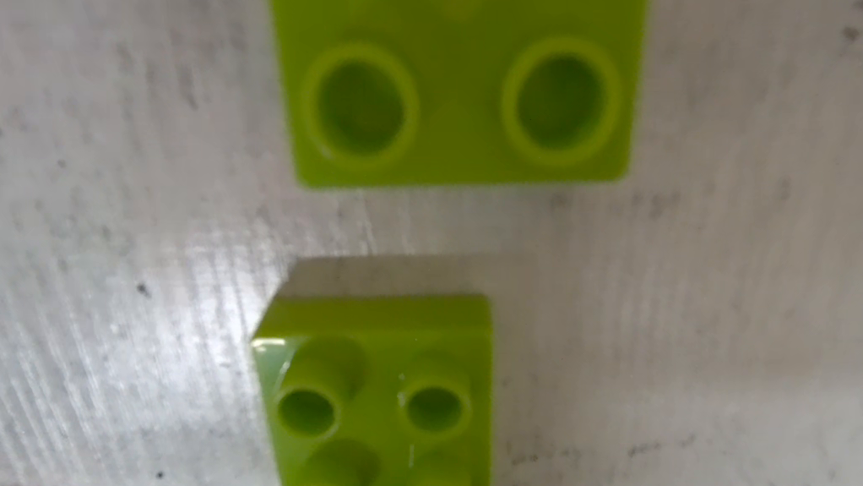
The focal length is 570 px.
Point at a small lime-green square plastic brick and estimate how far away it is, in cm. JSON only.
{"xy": [371, 368], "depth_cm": 7.7}
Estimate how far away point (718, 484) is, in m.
0.106
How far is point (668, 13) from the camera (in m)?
0.069
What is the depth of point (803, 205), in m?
0.081
